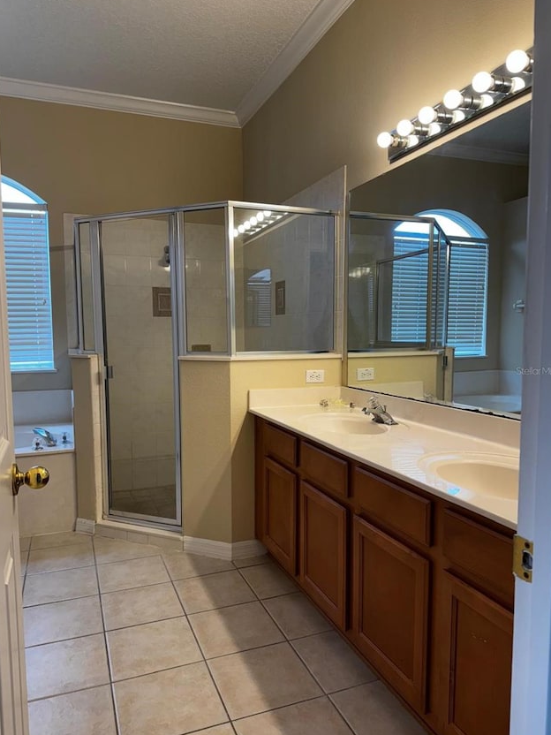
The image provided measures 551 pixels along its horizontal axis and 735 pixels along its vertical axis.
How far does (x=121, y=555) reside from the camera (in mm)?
2895

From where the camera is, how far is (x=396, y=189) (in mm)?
2344

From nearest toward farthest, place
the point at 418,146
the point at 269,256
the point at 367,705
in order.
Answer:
the point at 367,705
the point at 418,146
the point at 269,256

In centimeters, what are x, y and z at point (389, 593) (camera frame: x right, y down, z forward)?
(38, 74, 164)

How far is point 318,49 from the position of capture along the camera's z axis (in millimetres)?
2936

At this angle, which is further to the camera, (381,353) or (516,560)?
(381,353)

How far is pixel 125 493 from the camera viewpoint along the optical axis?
3.29 m

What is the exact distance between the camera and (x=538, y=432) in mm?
655

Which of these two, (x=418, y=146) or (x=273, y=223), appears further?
(x=273, y=223)

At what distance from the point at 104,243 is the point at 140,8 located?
1.30 meters

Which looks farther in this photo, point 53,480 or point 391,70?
point 53,480

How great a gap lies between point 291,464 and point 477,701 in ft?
4.09

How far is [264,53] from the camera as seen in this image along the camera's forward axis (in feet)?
10.4

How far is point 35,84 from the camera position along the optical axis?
3566 mm

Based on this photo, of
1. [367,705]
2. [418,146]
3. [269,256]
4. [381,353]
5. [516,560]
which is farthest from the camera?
[269,256]

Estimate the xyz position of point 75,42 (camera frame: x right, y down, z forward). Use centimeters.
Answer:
(-122, -198, 307)

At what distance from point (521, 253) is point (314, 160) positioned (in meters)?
1.72

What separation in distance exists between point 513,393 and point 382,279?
988 mm

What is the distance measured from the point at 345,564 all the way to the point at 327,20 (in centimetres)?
280

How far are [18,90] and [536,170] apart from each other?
13.2 ft

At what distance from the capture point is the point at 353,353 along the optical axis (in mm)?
2811

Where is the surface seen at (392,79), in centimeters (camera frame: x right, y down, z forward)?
(54, -134, 234)

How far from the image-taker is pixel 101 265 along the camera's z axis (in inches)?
126
